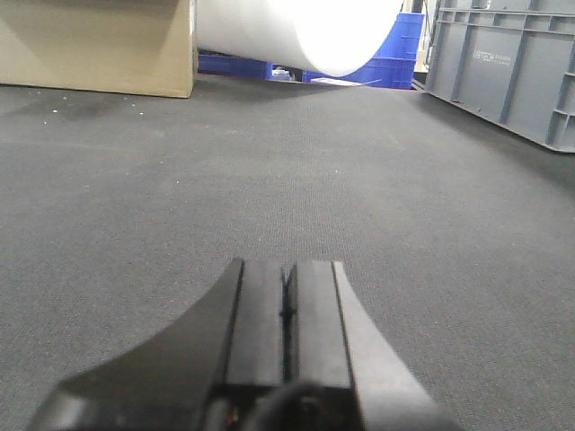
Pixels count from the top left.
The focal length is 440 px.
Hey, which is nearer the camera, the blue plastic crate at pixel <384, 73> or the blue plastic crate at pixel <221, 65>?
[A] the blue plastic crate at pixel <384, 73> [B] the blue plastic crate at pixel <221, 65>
[B]

